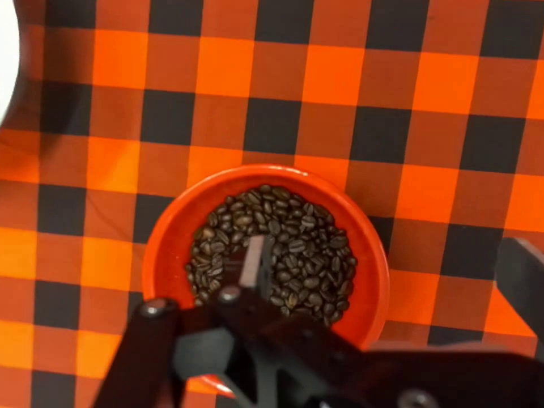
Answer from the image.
Identify whichever of pixel column 483, row 51 and pixel column 8, row 194 lies farther from the camera.
Answer: Pixel column 8, row 194
From this vantage point, how far off is pixel column 331, row 228?
Answer: 30.8 cm
Distance, pixel column 79, row 200 to pixel column 331, row 228?
Answer: 20.6 cm
What's the straight distance from pixel column 8, row 194 over to pixel column 483, row 51?
Answer: 38.6 cm
Which is further into the scene, pixel column 79, row 200 or pixel column 538, row 279?
Answer: Pixel column 79, row 200
Which object has the greater depth, pixel column 331, row 231 or pixel column 1, row 370?
Answer: Pixel column 1, row 370
How far do you reckon pixel column 1, row 370 is from pixel column 331, row 231?
Answer: 31.6 cm
